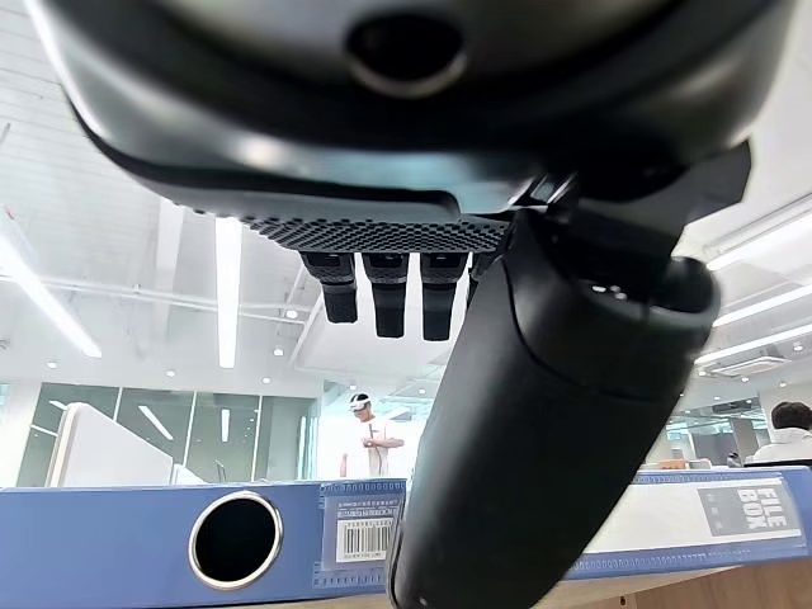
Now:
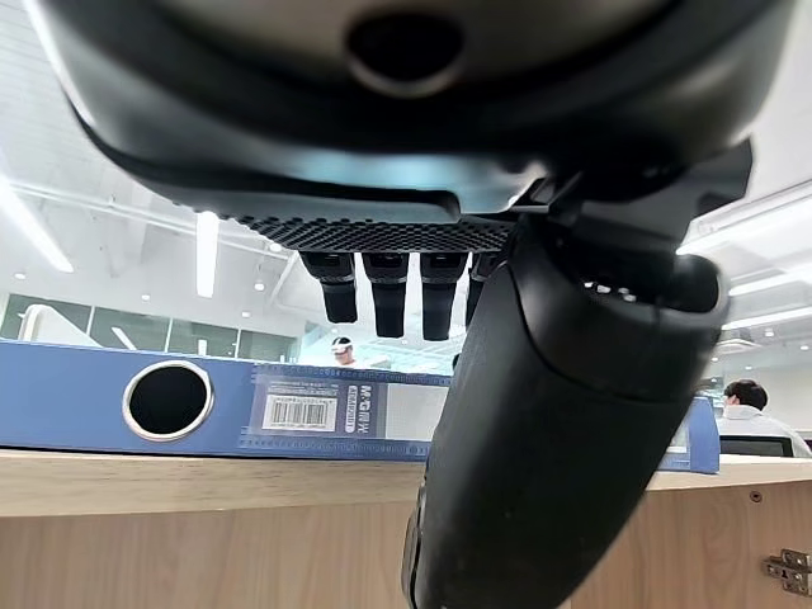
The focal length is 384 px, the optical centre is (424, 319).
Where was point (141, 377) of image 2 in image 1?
[206, 516]
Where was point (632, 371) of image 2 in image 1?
on the gripper
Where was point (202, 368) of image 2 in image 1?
[267, 498]
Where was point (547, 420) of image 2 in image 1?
on the gripper
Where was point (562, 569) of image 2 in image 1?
on the gripper
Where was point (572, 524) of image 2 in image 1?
on the gripper
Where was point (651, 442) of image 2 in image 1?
on the gripper
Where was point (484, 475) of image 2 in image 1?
on the gripper
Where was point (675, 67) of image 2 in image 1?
on the gripper
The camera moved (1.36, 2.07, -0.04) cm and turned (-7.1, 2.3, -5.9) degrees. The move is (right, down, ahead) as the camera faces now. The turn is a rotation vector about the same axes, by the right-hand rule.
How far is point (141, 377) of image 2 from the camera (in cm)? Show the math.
Match in image 1: (206, 516)
Lens distortion: small
Corrected for the turn = (206, 516) rotated by (7.1, -2.3, 5.9) degrees = (180, 440)
Shift in y = 440 − 377 = 63 px
Pixels from centre = 440 − 319 = 121 px
Depth = (focal length × move down − pixels from centre × move ahead) / shift = (384 × 2.07 − 121 × (-0.04)) / 63 = (794.88 − (-4.84)) / 63 = 799.72 / 63 = 12.7 cm
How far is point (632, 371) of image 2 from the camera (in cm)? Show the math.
Match in image 1: it moves with the camera, so can't triangulate
Depth ≈ 5.8 cm
